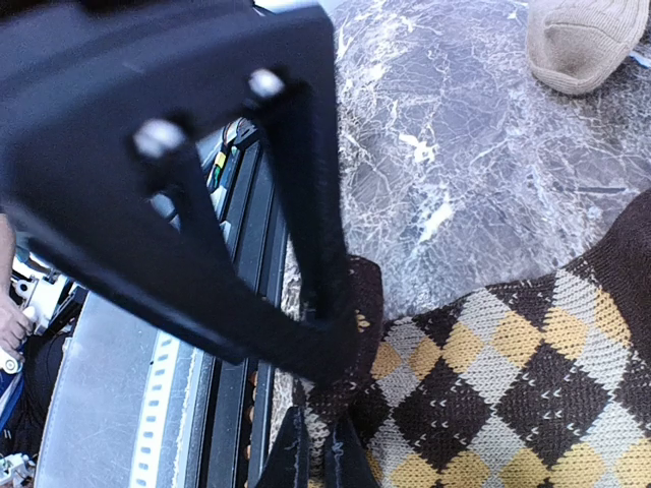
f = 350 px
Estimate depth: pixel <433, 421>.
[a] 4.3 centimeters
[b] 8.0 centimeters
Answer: b
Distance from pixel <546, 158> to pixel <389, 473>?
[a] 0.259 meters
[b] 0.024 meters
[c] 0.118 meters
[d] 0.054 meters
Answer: c
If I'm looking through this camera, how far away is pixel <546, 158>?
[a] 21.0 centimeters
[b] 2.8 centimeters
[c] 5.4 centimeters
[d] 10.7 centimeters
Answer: d
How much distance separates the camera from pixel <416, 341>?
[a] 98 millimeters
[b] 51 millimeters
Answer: a
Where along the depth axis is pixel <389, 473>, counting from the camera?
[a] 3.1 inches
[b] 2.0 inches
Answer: a
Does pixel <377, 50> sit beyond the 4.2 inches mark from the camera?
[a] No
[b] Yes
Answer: b
